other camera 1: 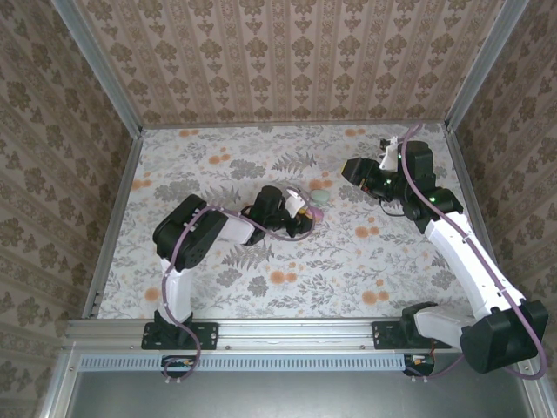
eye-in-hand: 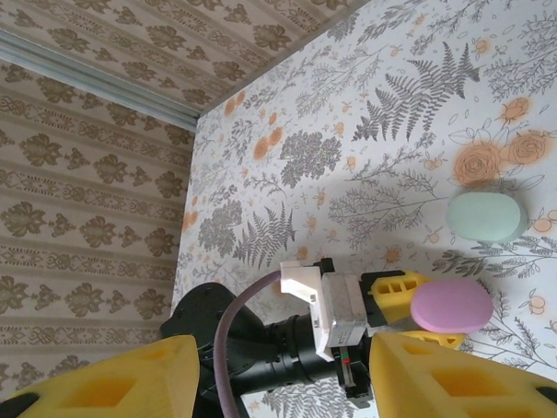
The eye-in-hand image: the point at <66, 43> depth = 703 mm
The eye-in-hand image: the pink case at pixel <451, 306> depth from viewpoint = 275 mm
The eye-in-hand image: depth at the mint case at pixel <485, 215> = 292 mm
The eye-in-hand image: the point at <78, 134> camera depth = 765 mm
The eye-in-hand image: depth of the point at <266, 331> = 306 mm
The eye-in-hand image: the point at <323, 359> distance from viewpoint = 289 mm
